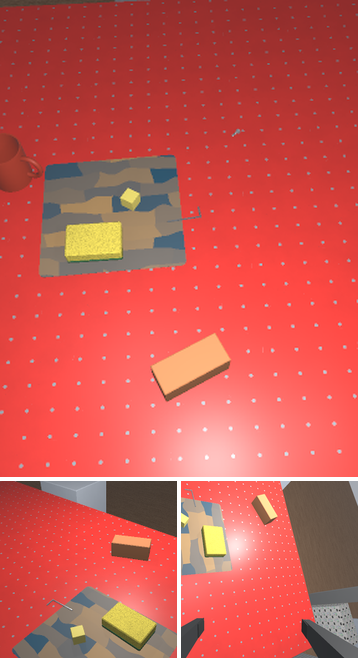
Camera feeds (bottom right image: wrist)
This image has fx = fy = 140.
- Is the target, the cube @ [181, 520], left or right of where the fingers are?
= left
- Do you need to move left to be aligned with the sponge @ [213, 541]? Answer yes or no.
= yes
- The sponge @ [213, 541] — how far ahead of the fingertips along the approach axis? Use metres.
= 0.322
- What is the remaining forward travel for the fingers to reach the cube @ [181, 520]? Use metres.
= 0.295
